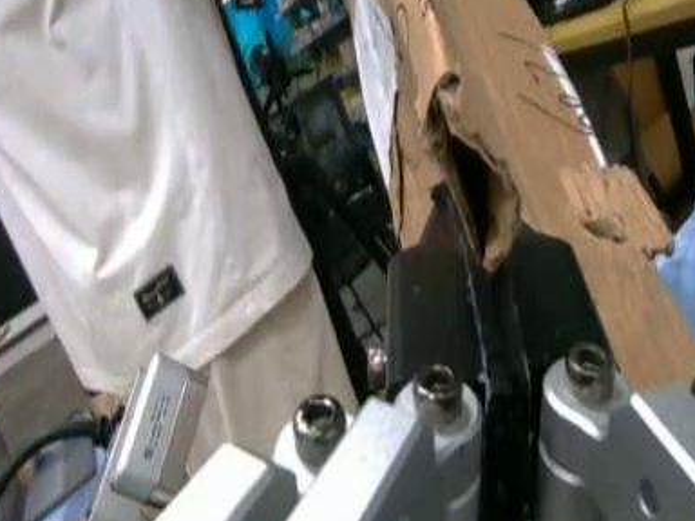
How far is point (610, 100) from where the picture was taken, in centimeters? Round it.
171 cm, roughly.
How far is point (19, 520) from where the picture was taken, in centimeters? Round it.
170 cm, roughly.
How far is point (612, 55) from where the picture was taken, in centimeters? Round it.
124 cm, roughly.
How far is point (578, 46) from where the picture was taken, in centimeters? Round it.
132 cm, roughly.
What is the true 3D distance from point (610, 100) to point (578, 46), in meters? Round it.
Roughly 0.47 m in a straight line.
